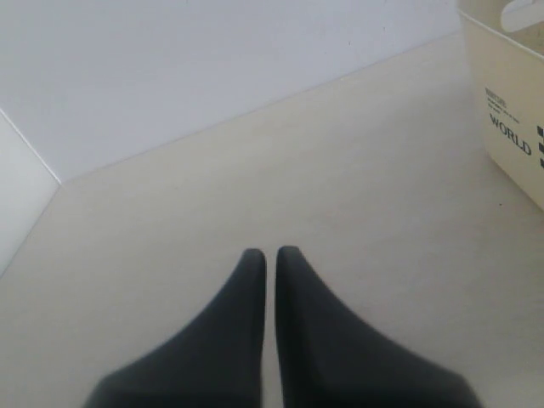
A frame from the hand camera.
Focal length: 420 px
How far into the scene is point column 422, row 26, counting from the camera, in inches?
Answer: 25.1 inches
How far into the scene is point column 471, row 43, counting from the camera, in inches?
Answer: 12.4 inches
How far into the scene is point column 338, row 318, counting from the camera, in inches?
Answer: 3.2 inches
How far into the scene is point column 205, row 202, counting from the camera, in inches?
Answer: 20.8 inches
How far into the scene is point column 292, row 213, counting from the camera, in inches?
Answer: 17.5 inches
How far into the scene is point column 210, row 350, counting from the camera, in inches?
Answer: 2.6 inches
